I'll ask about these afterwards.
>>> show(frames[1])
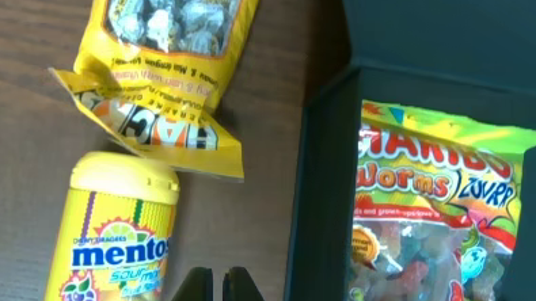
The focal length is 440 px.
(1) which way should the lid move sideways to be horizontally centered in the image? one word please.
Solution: right
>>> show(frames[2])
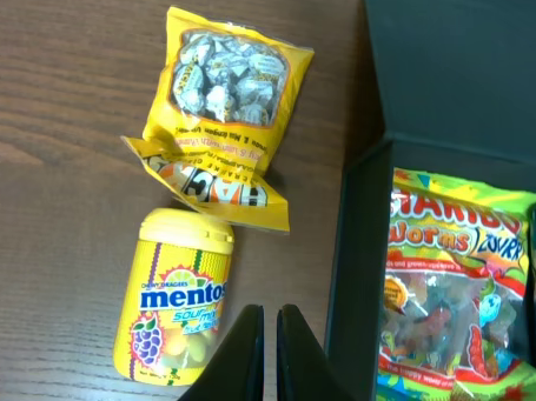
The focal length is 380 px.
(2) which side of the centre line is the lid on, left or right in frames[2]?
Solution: left
